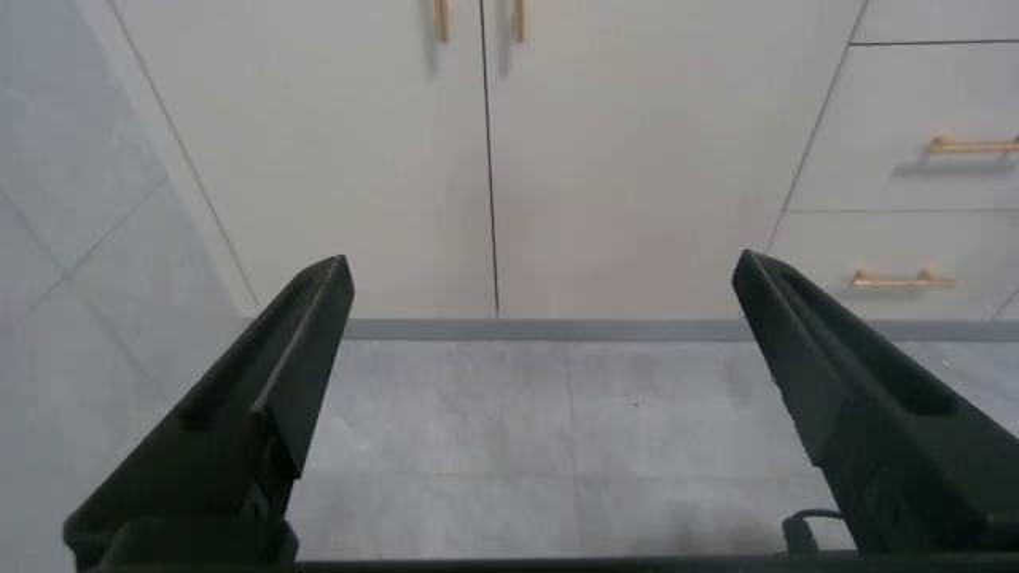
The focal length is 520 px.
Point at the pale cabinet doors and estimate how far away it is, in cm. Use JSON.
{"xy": [639, 144], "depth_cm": 66.7}
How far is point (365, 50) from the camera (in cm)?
59.2
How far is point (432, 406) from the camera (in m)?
0.93
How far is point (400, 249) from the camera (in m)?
0.81
